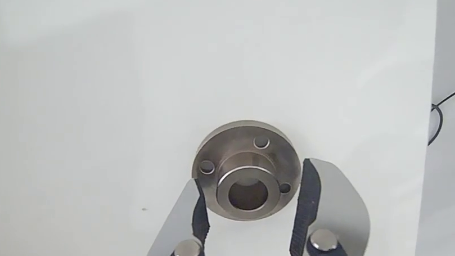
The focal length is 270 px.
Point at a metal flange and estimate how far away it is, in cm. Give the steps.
Location: (247, 167)
Endpoints: (224, 125), (269, 215)
Apparent size = √((269 − 224)² + (215 − 125)²) = 101 px
Real size ≈ 4.8 cm
Depth = focal length × real size ÷ apparent size = 270 × 4.8 ÷ 101 = 12.8 cm
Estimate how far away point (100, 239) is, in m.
0.163
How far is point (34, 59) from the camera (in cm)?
11.1
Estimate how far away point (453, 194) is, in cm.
91.7
